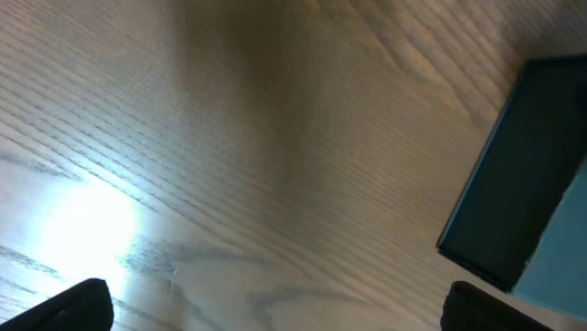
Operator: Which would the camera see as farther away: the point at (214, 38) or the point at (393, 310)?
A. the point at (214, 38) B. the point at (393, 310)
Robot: B
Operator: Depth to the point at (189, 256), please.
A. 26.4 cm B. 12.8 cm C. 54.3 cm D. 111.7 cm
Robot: A
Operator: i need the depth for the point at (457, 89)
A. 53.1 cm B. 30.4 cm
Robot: B
